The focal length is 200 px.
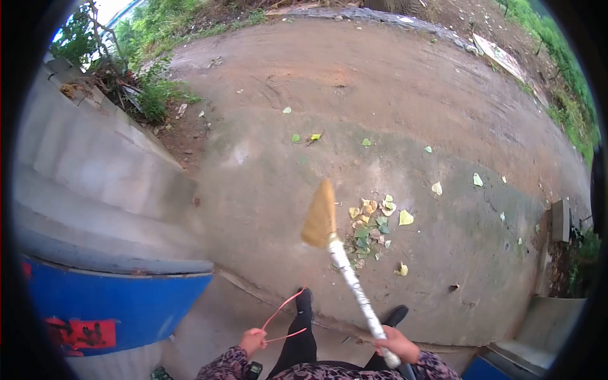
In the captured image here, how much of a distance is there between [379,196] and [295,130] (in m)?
0.830

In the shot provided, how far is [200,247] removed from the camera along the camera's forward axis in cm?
121.5

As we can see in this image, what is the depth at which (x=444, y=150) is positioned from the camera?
4.240ft

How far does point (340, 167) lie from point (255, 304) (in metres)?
1.167

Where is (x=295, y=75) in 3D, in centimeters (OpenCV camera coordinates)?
(-15.3, -121.0, 178.7)

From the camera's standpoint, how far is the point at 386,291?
1029mm

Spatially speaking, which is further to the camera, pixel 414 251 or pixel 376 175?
pixel 376 175

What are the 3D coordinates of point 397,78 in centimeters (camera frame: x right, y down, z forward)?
(82.9, -107.2, 150.3)

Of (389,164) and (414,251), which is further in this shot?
(389,164)

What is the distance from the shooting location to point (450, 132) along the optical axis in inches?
52.45

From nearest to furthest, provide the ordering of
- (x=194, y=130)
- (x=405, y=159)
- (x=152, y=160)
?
(x=152, y=160), (x=405, y=159), (x=194, y=130)

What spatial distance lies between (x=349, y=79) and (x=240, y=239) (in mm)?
1710

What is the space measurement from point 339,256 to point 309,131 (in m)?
1.090

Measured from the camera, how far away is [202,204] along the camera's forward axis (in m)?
1.371

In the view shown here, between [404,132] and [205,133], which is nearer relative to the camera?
[404,132]

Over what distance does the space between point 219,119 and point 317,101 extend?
0.992 m

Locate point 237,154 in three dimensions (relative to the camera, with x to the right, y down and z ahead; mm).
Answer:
(-592, -293, 1488)

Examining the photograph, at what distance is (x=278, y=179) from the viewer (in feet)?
4.506

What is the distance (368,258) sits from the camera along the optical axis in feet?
3.644

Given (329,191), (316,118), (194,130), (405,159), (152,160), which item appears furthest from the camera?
(194,130)

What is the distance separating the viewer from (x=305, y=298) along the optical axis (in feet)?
3.401

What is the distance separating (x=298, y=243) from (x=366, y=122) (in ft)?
3.538

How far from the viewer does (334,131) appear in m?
1.485
